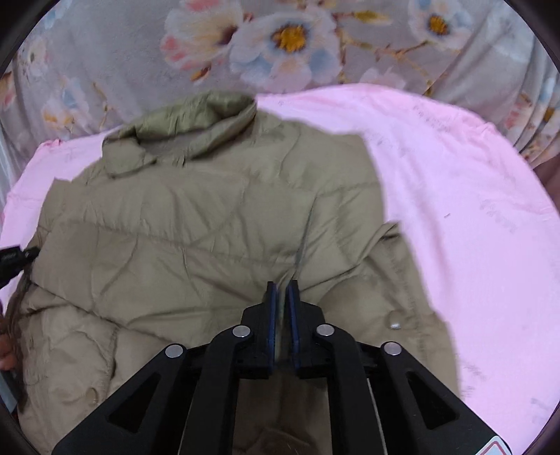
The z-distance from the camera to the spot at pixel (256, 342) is 7.3 cm.
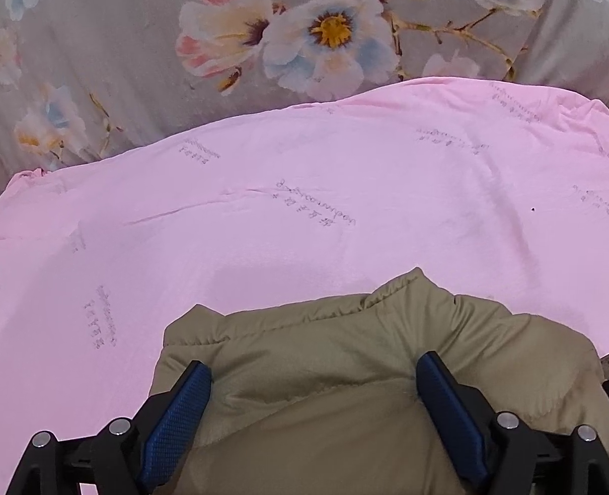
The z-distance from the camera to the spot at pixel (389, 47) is 42.1 cm.
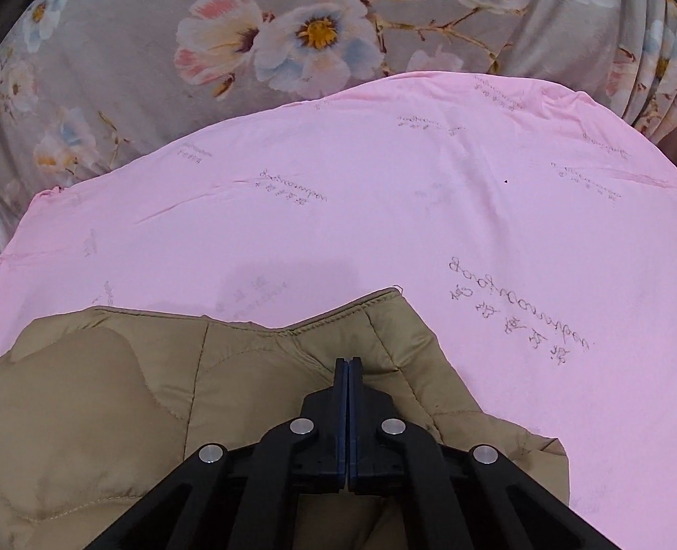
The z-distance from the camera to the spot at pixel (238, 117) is 46.4 cm.
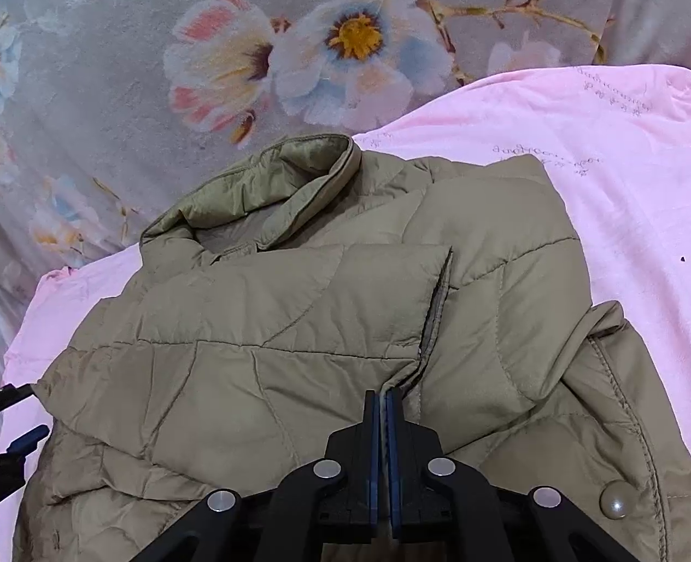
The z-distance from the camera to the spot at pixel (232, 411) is 13.7 cm.
